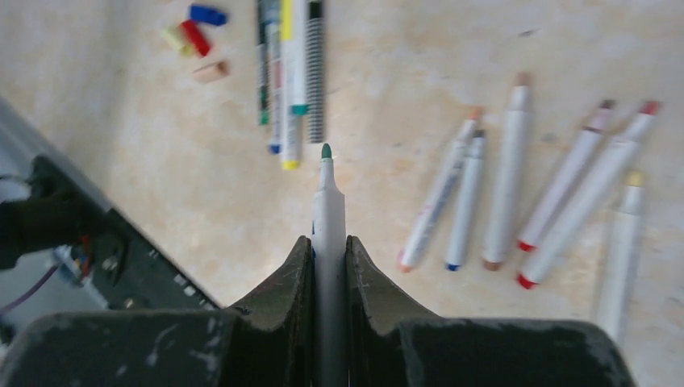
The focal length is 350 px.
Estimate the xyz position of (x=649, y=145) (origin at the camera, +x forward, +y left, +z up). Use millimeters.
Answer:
(170, -152, 25)

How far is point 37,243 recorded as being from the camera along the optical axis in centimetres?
36.7

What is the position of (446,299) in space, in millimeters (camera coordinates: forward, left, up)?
(230, -69, -68)

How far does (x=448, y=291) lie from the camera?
22.9cm

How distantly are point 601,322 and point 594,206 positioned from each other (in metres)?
0.064

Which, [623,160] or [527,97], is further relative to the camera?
[527,97]

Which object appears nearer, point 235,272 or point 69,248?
point 235,272

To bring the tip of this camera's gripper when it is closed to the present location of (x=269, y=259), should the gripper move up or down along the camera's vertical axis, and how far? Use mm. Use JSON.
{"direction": "down", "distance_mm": 33}

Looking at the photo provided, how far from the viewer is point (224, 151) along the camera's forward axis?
30.3cm

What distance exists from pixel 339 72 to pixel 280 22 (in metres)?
0.057

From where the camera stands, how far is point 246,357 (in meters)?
0.034

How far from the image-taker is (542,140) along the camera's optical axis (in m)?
0.191

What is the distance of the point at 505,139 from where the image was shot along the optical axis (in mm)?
196

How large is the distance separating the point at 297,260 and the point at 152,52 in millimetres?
311

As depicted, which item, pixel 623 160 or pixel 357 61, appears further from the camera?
pixel 357 61

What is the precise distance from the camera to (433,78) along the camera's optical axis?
212mm

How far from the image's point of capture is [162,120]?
13.15 inches

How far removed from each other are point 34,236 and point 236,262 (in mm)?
234

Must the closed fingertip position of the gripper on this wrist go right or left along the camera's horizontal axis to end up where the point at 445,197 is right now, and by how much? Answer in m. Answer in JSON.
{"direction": "right", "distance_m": 0.068}

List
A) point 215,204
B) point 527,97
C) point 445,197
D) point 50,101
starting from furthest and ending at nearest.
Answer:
1. point 50,101
2. point 215,204
3. point 445,197
4. point 527,97

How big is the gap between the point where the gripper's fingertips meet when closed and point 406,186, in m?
0.098

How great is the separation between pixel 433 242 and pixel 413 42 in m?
0.127

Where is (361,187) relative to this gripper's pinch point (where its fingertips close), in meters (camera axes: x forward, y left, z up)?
(0.098, -0.018, 0.026)

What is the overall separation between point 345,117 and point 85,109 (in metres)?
0.331

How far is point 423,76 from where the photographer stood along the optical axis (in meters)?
0.215

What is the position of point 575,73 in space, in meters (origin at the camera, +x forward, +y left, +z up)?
(0.179, -0.121, 0.064)

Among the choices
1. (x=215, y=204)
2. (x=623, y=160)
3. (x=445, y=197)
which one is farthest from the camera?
(x=215, y=204)
